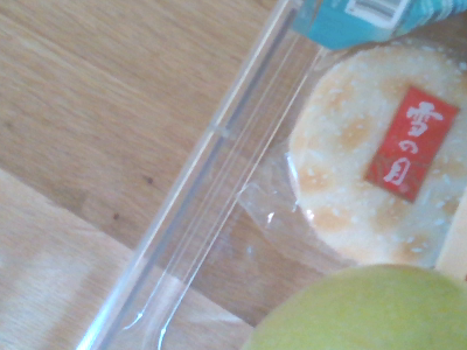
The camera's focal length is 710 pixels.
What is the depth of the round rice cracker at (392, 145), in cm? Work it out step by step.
Physical size ≈ 7.2 cm
Edge pixels: (331, 247), (446, 56)
Size in pixels = √((446 − 331)² + (247 − 56)²) = 223 px
Depth = focal length × physical size / size in pixels = 710 × 7.2 / 223 = 22.9 cm
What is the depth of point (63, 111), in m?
0.254
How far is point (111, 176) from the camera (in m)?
0.252
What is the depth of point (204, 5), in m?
0.255
